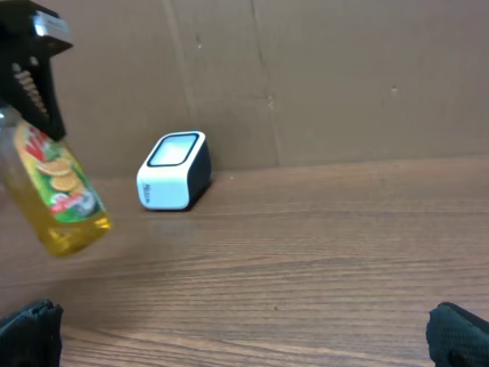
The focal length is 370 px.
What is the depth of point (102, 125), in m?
0.72
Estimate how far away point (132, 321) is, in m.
0.37
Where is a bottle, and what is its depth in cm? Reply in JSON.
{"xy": [49, 187], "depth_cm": 28.7}
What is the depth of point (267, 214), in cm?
51.0
